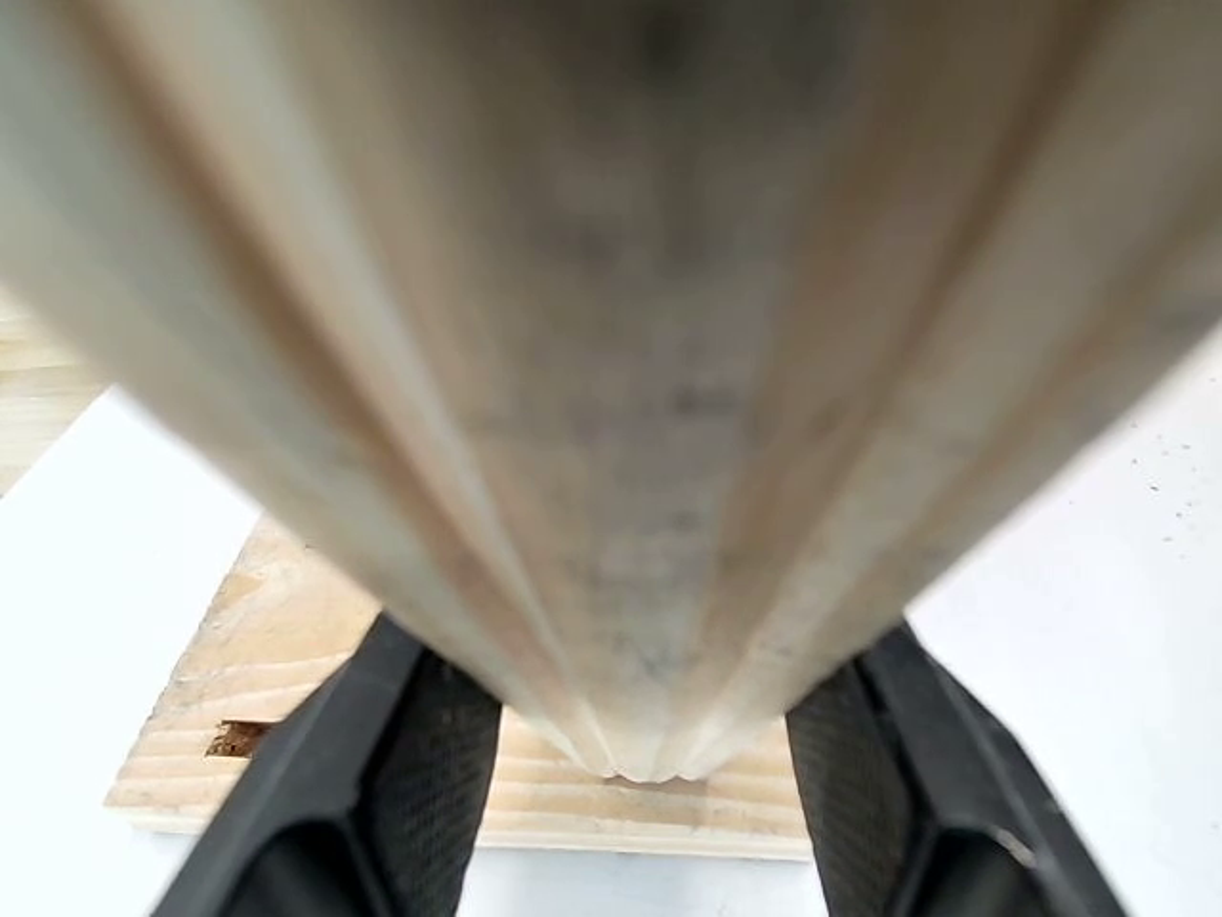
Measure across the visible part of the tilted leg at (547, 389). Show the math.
Physical span ≈ 7.0 cm
Edges: (130, 389), (1146, 389)
Span in the image = 1146 − 130 = 1016 px
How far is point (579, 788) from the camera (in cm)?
12.6
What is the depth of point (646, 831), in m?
0.121
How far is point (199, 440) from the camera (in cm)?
4.3
